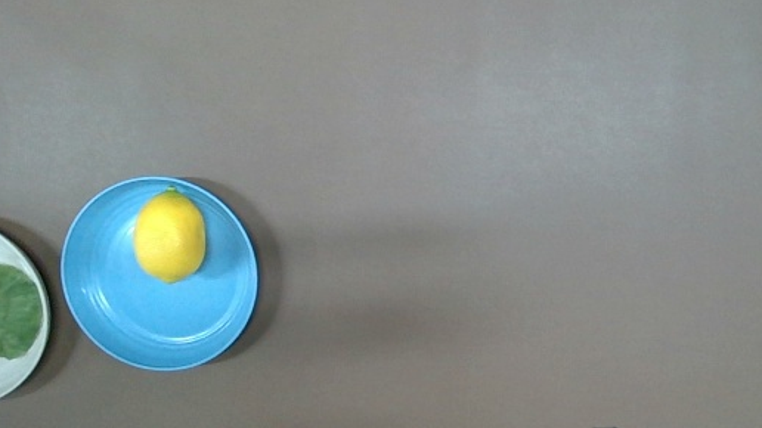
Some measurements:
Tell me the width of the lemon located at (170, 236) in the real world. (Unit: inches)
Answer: 2.9 in.
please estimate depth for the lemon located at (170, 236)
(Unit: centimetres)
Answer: 52.8 cm.
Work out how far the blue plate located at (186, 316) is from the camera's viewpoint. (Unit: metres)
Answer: 0.587 m.
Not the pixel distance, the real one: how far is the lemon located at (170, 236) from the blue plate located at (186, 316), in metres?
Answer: 0.103 m.
